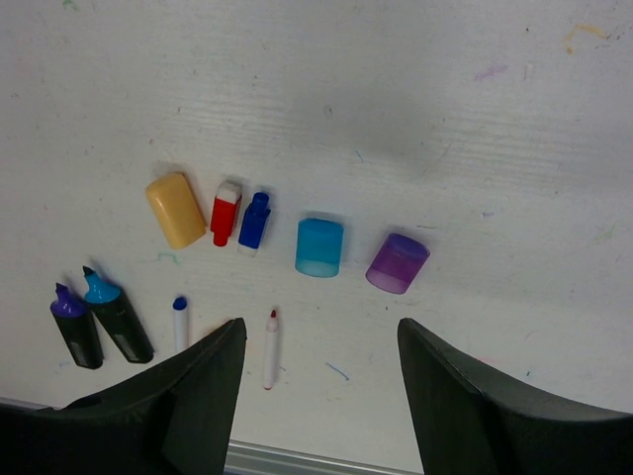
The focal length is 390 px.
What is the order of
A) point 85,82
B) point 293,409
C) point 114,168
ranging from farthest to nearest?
1. point 293,409
2. point 114,168
3. point 85,82

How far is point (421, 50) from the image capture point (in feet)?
0.550

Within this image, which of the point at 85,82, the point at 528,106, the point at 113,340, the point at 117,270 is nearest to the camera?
the point at 528,106

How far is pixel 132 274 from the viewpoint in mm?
275

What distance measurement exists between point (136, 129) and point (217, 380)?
0.160 metres

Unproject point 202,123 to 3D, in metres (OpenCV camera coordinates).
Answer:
(-0.064, -0.063, 0.202)

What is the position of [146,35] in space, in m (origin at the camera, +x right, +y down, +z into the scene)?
(-0.084, -0.098, 0.181)

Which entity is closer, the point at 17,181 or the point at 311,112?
the point at 311,112

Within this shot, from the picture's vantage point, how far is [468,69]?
6.65 inches

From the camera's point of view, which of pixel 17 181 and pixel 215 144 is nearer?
pixel 215 144

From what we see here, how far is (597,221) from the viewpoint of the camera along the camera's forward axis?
0.199 meters

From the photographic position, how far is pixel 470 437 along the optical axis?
8.0cm

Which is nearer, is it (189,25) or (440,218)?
(189,25)

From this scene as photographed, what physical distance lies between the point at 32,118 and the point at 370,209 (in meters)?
0.197

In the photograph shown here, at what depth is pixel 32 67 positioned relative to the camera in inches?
7.86

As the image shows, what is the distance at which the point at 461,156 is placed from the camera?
191mm

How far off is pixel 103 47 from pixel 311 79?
0.104m

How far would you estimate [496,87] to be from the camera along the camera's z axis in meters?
0.171

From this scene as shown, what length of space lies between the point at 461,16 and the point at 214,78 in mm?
115

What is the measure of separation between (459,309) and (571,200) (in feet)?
0.297

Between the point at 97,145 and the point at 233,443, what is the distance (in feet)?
1.021

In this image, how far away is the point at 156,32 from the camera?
180 mm

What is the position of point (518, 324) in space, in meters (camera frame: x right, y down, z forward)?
(0.124, 0.051, 0.245)
